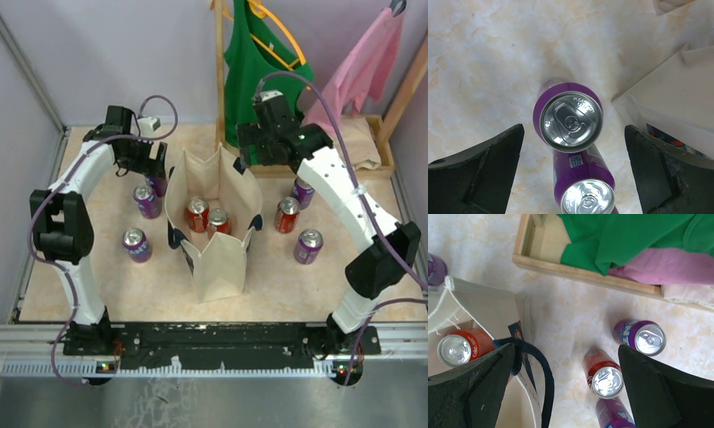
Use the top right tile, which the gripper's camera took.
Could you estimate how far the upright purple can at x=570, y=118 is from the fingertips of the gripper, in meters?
0.011

